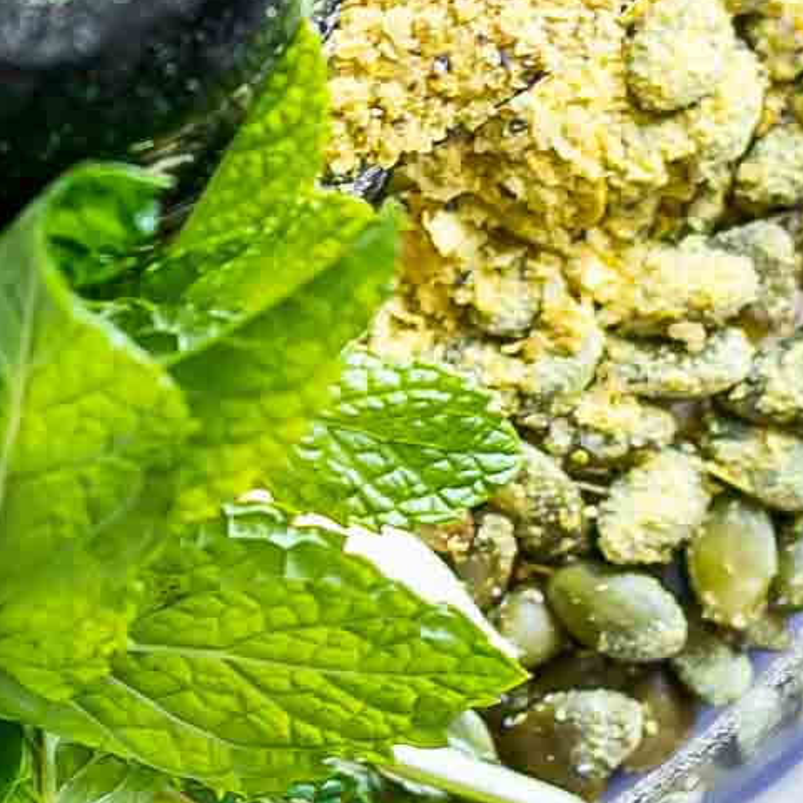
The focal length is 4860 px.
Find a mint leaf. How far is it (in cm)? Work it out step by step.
Location: (30, 441)
Edges: (2, 673), (57, 182)
Apparent size = √((57 - 2)² + (673 - 182)²) = 494 px
Actual size ≈ 4.0 cm
Depth = focal length × actual size / apparent size = 4860 × 4.0 / 494 = 39.4 cm
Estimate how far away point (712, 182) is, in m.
0.483
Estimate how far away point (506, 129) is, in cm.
47.2
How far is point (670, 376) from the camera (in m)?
0.479
